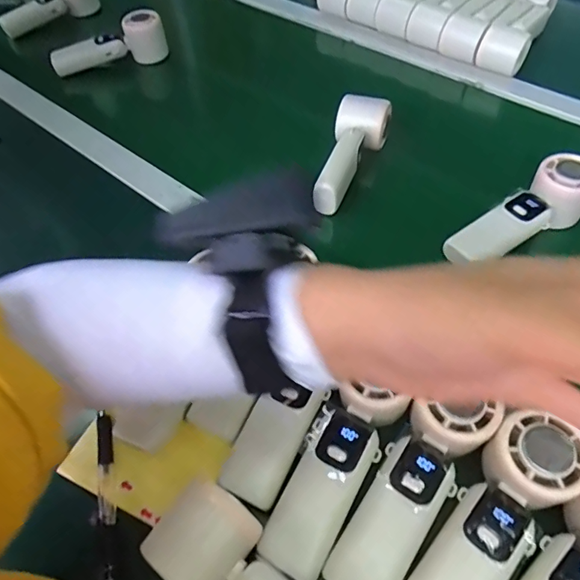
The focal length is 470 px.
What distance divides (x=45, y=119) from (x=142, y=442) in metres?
0.484

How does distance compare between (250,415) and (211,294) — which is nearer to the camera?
(211,294)

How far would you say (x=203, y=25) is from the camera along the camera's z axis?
3.122 feet

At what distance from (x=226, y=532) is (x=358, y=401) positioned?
0.117 m

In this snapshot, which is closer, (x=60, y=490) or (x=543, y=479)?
(x=543, y=479)

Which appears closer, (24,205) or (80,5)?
(80,5)

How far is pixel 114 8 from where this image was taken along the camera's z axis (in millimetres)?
823

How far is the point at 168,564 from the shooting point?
273 millimetres

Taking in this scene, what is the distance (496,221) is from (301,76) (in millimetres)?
1016

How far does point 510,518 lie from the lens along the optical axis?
0.924 ft

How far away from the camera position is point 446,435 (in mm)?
308

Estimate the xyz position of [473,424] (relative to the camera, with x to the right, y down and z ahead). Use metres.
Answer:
(0.119, 0.087, 0.302)

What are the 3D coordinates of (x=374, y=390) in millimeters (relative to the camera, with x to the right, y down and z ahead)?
(58, 70, 322)

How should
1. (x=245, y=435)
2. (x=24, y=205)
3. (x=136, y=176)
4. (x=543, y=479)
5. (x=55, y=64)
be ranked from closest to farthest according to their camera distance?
(x=543, y=479) < (x=245, y=435) < (x=55, y=64) < (x=24, y=205) < (x=136, y=176)

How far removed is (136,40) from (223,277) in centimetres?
60.6

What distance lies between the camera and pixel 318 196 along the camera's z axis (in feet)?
1.550

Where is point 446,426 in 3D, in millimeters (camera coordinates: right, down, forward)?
(103, 90, 307)

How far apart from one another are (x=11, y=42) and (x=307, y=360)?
2.316ft

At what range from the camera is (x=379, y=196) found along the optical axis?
87.0 cm

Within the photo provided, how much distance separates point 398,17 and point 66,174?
0.614 meters

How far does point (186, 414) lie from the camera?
350mm

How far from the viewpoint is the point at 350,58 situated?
765mm

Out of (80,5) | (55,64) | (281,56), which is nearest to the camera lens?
(55,64)
